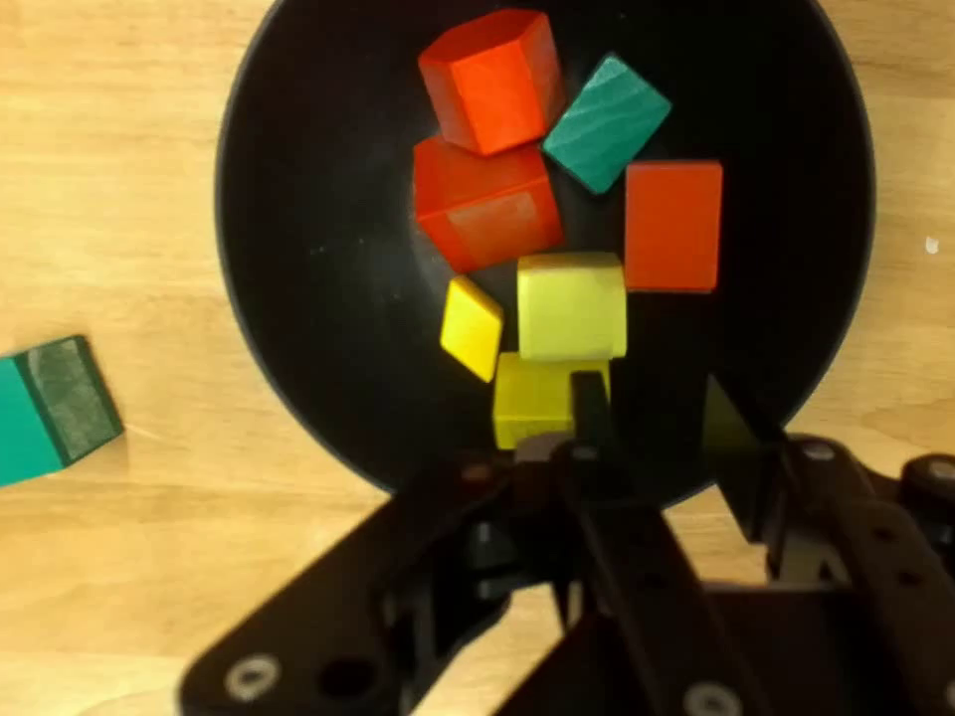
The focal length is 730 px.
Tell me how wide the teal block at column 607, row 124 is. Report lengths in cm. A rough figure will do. 3 cm
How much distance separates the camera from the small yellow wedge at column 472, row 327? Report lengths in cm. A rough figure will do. 23 cm
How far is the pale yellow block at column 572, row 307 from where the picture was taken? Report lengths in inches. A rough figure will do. 8 in
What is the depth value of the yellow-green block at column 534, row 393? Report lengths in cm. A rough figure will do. 21 cm
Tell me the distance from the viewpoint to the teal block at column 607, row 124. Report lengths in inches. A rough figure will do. 8 in
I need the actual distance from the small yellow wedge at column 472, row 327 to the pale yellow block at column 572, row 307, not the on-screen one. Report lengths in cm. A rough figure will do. 4 cm
